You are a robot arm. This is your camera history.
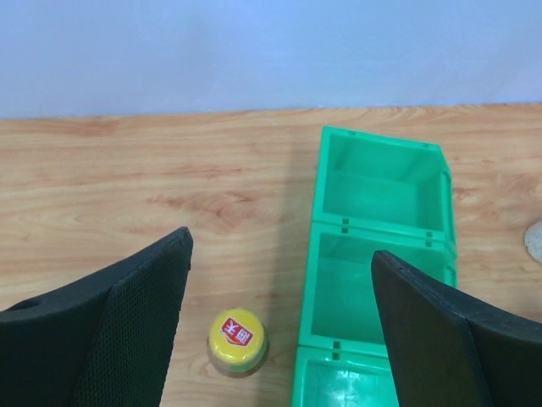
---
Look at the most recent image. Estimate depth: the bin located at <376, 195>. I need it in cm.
47.8

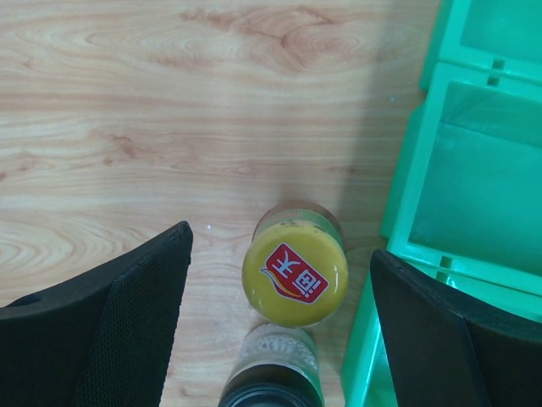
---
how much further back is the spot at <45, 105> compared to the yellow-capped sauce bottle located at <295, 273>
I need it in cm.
20.7

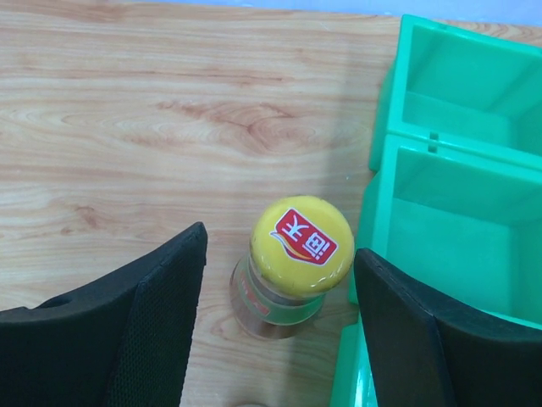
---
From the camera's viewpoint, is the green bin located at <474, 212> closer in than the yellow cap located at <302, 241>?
No.

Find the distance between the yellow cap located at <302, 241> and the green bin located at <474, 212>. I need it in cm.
26.5

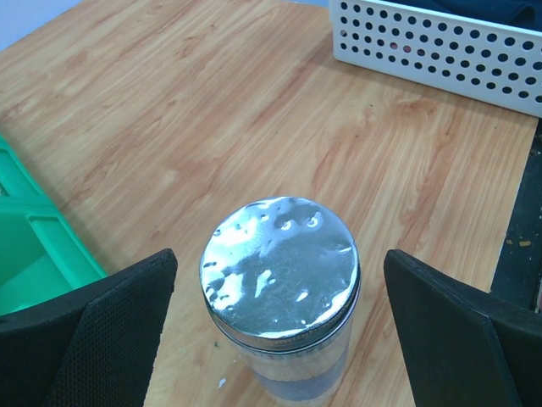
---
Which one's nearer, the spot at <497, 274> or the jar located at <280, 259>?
jar located at <280, 259>

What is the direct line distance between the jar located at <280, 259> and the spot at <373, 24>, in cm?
34.0

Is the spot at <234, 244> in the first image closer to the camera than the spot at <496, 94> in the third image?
No.

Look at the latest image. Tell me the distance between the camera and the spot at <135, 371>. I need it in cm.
10.8

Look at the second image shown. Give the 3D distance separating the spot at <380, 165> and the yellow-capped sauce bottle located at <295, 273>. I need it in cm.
20.7

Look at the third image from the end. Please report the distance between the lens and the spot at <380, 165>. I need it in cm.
29.5

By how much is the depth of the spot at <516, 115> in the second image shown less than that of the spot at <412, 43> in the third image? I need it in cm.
7.7

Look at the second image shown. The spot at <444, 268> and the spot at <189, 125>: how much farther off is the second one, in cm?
9.4

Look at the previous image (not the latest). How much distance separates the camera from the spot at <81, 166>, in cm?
31.8

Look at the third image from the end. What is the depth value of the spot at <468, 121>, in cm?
27.0

